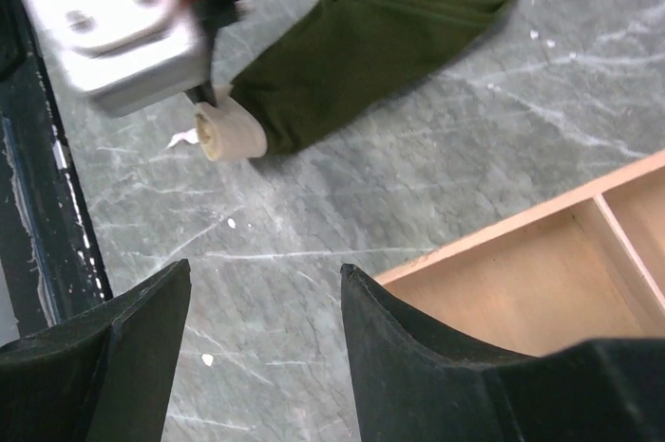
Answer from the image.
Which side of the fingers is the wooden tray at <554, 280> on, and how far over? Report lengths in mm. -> right: 158 millimetres
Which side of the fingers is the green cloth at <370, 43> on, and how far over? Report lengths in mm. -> right: 62 millimetres
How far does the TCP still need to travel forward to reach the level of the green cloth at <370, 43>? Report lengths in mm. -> 168 millimetres
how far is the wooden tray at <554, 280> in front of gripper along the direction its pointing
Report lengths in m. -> 0.039 metres
